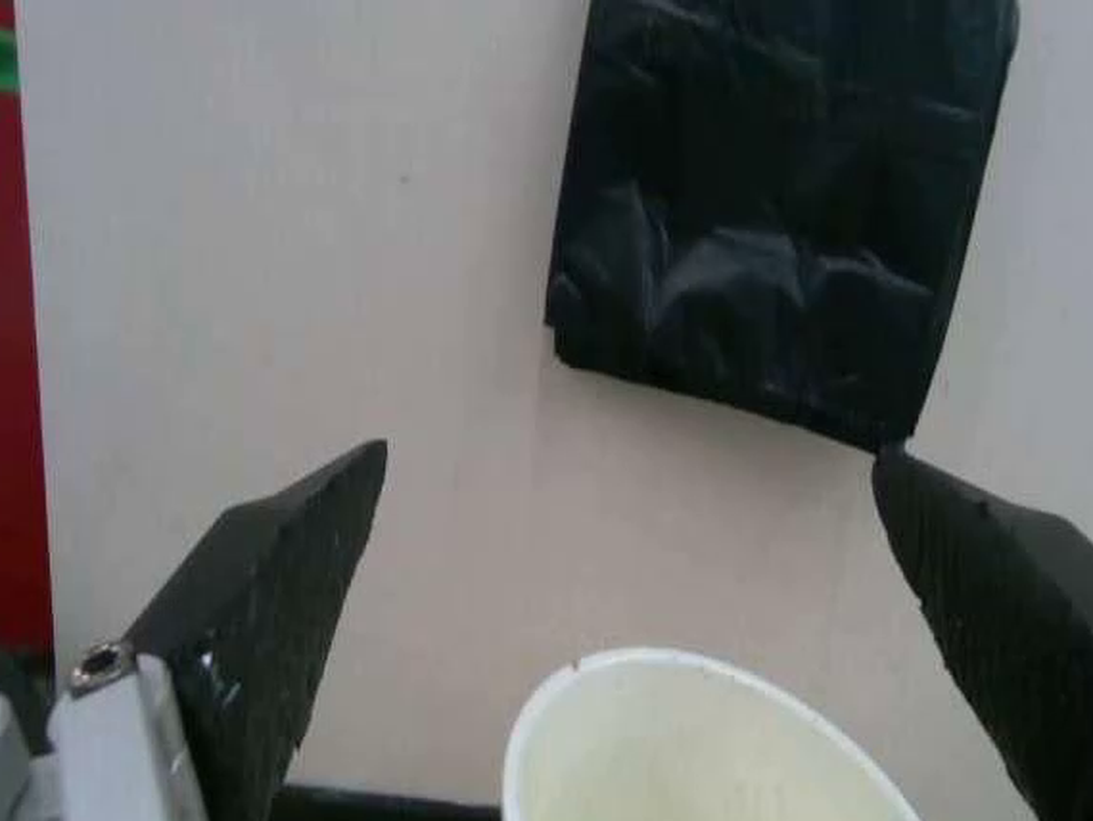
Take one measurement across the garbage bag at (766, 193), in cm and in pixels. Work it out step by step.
True span ≈ 31.1 cm
Edges: (566, 159), (969, 229)
Span in the image = √((969 − 566)² + (229 − 159)²) = 409 px
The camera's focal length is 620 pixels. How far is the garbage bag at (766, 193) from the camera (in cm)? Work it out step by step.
Depth = focal length × true span ÷ span in the image = 620 × 31.1 ÷ 409 = 47.1 cm
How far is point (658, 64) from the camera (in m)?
0.46
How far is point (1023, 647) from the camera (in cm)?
8.7
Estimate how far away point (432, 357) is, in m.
0.53
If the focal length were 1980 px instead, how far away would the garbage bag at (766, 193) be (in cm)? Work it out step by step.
Depth = focal length × true span ÷ span in the image = 1980 × 31.1 ÷ 409 = 150.6 cm
